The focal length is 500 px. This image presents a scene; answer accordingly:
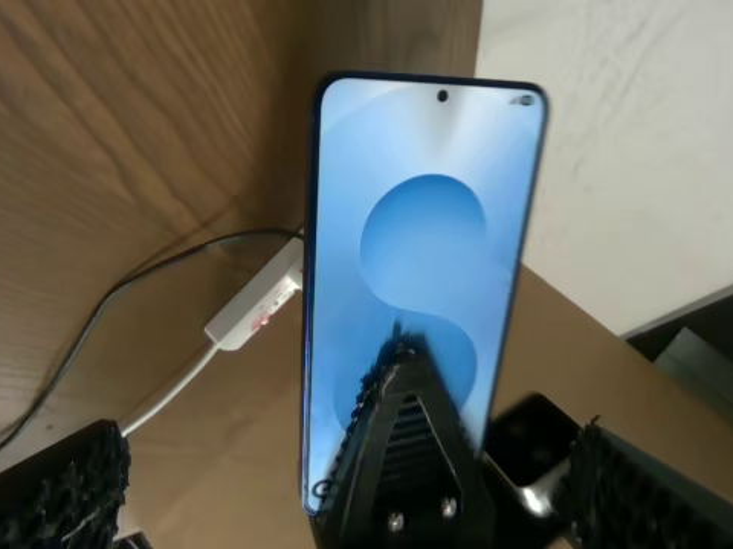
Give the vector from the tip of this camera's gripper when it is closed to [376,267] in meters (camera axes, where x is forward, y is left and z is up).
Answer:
(0.067, -0.006, 0.036)

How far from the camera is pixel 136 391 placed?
1.631ft

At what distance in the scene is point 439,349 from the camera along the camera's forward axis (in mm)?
180

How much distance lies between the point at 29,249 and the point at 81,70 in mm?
112

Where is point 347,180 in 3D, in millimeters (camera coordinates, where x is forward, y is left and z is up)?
(148, 6, 28)

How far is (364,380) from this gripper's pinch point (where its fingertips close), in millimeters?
81

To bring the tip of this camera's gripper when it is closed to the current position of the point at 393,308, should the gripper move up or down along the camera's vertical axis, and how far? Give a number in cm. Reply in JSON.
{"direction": "up", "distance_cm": 2.2}

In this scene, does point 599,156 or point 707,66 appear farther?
point 599,156

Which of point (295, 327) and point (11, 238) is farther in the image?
point (295, 327)

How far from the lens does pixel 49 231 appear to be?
0.922ft

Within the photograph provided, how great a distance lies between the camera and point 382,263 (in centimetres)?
16.2

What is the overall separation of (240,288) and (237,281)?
0.018m

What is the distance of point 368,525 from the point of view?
17.3 centimetres

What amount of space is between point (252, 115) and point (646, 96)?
1.092 ft

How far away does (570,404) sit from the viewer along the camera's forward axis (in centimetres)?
82.9

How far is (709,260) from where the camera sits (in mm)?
529

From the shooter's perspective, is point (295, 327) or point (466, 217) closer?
point (466, 217)

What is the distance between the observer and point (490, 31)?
51.0 centimetres

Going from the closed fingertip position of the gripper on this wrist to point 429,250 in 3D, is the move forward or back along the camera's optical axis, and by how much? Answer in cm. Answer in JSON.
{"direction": "forward", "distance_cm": 7.0}

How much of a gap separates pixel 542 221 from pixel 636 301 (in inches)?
6.76

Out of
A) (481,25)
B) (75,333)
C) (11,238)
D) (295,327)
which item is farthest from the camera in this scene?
(295,327)

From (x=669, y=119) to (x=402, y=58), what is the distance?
237 millimetres

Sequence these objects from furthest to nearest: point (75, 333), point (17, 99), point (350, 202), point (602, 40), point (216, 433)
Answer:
point (216, 433) → point (602, 40) → point (75, 333) → point (17, 99) → point (350, 202)

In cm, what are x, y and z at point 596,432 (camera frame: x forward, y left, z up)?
(8.7, -4.0, -2.8)

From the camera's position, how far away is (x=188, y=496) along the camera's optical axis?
876 millimetres

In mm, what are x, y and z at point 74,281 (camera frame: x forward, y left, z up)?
(324, 195, -5)

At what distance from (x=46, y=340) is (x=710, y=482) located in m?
0.901
